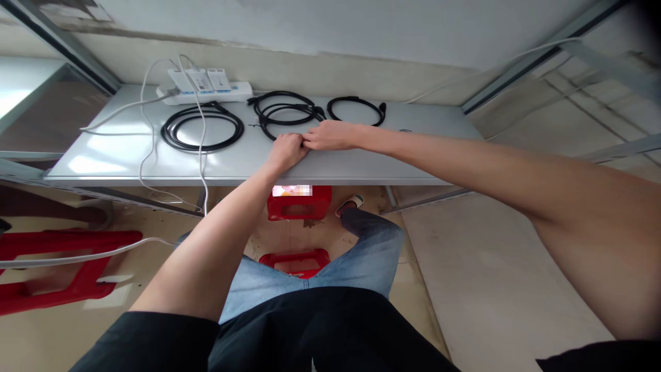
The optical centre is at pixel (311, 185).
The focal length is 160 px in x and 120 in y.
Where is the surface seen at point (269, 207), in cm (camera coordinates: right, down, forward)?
(-20.7, 14.3, 81.2)

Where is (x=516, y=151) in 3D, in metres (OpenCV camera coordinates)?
(0.189, -0.042, 0.151)

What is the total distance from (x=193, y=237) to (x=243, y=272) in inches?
16.22

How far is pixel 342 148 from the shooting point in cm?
31.3

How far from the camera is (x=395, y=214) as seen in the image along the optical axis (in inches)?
43.94

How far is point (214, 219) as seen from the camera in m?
0.18

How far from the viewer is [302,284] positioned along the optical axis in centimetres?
46.1

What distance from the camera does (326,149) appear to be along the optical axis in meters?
0.33

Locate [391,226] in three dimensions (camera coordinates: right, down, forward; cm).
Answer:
(29.7, 20.5, 61.1)

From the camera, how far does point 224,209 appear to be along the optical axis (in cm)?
19.8

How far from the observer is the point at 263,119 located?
0.42m

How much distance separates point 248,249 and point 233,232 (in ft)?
3.05

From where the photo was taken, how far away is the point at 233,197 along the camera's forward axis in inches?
8.83

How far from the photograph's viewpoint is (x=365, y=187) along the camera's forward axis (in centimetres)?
115.7
